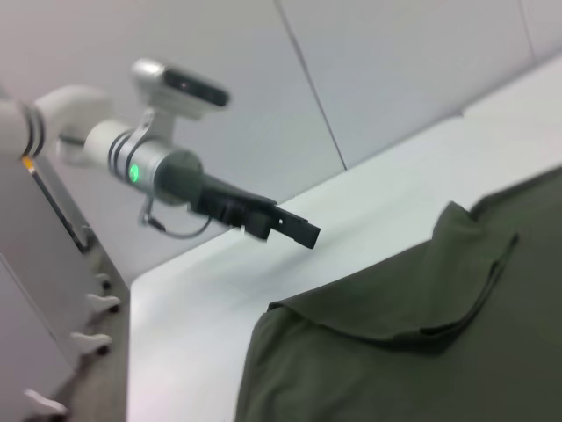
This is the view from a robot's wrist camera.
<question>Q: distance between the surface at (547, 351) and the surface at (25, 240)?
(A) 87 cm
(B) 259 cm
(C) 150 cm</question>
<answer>B</answer>
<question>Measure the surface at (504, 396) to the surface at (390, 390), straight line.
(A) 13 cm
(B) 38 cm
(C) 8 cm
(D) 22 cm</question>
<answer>C</answer>
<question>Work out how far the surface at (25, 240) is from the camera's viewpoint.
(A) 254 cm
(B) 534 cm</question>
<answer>A</answer>
